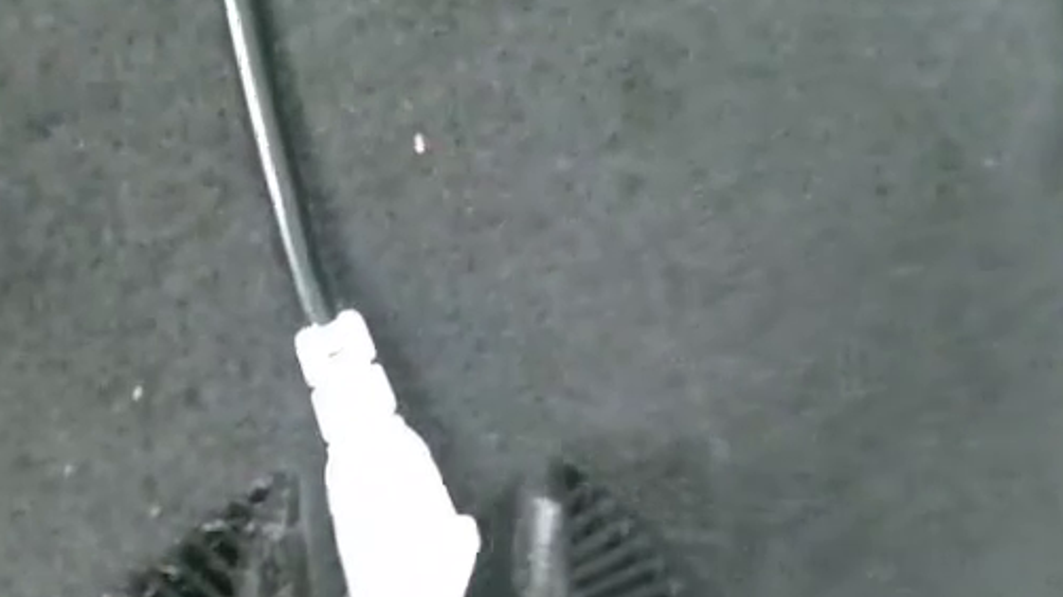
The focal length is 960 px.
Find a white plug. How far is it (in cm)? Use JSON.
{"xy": [405, 547], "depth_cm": 11.8}
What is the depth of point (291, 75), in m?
0.112
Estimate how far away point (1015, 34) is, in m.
0.116
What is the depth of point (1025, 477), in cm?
13.8
